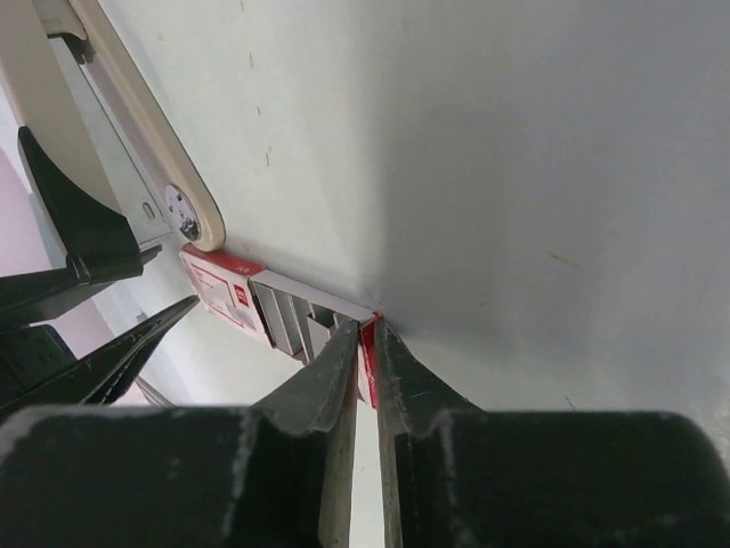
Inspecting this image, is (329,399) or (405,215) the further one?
(405,215)

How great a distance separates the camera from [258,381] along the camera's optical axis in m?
0.288

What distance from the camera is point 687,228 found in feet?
0.235

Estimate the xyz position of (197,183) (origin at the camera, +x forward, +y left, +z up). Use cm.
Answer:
(19.7, 7.6, 4.2)

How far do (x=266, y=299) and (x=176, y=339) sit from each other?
273 mm

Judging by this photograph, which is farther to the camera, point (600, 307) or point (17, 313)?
point (17, 313)

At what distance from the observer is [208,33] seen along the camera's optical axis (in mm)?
143

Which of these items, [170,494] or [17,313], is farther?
[17,313]

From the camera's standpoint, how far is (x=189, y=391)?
0.494m

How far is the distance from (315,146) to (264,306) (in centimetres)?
8.2

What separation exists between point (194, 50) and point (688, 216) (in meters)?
0.156

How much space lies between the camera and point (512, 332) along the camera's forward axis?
109 mm

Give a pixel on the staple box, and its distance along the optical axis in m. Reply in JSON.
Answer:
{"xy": [222, 295], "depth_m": 0.214}

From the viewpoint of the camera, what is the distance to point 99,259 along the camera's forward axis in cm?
17.5

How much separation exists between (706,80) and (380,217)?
7.7 cm

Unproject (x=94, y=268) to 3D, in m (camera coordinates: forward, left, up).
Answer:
(0.175, 0.109, 0.003)

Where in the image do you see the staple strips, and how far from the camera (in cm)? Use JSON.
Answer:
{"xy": [299, 319], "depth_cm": 17.1}

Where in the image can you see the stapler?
(131, 147)

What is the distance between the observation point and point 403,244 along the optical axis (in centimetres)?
12.2

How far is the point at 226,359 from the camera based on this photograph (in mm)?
318
